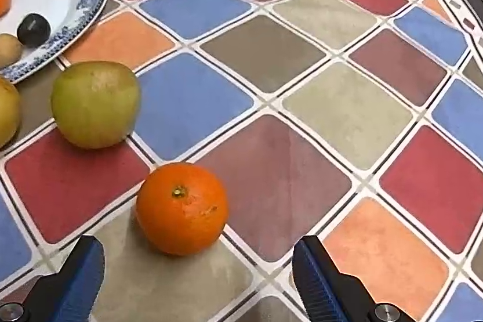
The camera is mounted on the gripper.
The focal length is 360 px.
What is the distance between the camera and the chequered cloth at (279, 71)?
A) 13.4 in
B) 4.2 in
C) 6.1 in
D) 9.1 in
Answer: D
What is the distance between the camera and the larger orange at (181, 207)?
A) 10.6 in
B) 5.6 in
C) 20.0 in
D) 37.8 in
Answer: B
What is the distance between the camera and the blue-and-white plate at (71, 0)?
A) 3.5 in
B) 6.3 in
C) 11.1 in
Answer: C
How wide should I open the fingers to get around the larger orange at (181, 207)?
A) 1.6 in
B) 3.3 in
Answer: A
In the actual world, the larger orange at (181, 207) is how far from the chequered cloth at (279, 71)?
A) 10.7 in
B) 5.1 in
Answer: B
